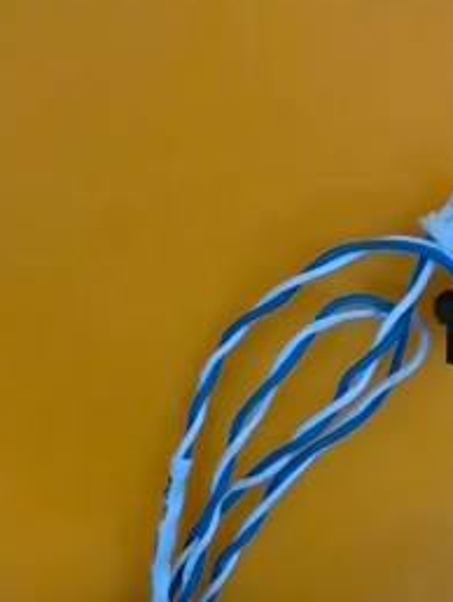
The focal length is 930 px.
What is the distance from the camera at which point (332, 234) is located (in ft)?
0.386

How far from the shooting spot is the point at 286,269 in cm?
11.9

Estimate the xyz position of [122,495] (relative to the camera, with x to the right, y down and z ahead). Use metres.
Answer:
(-0.014, 0.027, 0.127)

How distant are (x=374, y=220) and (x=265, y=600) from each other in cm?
5.6

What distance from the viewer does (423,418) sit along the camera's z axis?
0.125 meters

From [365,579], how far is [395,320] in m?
0.040

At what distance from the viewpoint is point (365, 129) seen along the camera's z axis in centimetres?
11.4

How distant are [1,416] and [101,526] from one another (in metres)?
0.021

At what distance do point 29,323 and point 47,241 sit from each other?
0.011 metres

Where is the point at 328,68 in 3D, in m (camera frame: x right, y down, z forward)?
(0.012, -0.028, 0.112)

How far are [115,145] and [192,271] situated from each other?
0.061 feet

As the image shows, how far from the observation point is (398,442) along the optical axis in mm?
126

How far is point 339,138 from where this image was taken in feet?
0.376

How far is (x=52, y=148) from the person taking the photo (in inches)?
4.47

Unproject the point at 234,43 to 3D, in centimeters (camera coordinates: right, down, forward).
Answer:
(0.1, -3.1, 11.1)

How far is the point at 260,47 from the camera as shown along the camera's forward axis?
0.111 m

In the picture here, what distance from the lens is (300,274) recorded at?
117 mm

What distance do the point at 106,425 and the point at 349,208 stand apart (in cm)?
4.3
